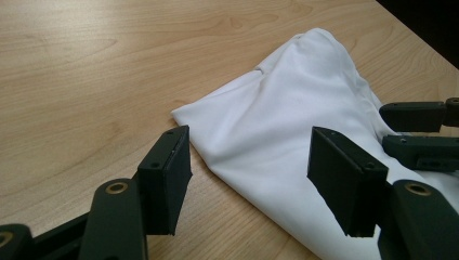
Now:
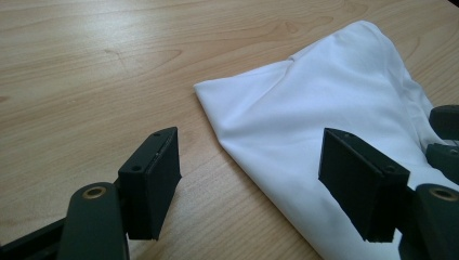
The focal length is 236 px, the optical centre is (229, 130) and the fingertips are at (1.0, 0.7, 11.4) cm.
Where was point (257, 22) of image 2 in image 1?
[201, 16]
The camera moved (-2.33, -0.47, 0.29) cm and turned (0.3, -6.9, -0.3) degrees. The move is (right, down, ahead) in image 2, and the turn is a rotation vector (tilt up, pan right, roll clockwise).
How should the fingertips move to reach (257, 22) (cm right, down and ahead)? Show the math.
Match in image 1: (201, 16)
Lens distortion: small
With the camera's turn undone = (201, 16) rotated by (-0.3, 6.9, 0.3) degrees = (230, 18)
Parallax in x = 230 - 257 = -27 px
Pixels from centre = 230 - 229 = 1 px
Depth = (focal length × move right - pixels from centre × move ahead) / parallax = (236 × (-2.33) - 1 × 0.29) / (-27) = (-549.88 - 0.29) / (-27) = -550.17 / (-27) = 20.4 cm
Right of the camera = (x - centre x) × depth / focal length = (257 - 229) × 20.4 / 236 = 2.4 cm
Down from the camera = (y - centre y) × depth / focal length = (22 - 130) × 20.4 / 236 = -9.3 cm
From the fingertips = (right, down, depth) - fingertips = (2.4, -9.3, 20.4) - (1.0, 0.7, 11.4) = (1.4, -10.0, 9.0) cm
Between the fingers? no
